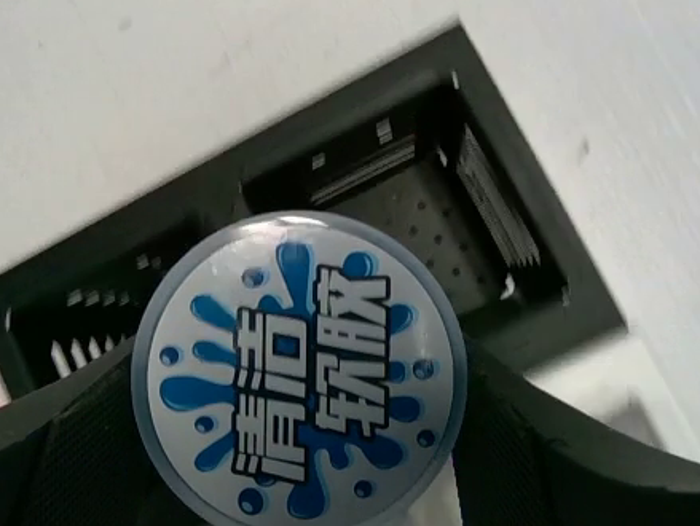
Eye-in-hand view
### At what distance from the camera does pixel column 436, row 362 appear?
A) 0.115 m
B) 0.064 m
A)

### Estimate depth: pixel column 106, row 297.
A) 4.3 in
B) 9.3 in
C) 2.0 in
B)

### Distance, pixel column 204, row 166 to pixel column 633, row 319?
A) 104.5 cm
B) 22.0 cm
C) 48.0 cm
B)

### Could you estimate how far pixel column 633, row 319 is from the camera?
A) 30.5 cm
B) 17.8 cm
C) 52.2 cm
A)

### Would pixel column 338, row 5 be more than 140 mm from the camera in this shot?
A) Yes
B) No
A)

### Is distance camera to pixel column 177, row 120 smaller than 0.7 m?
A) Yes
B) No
A)

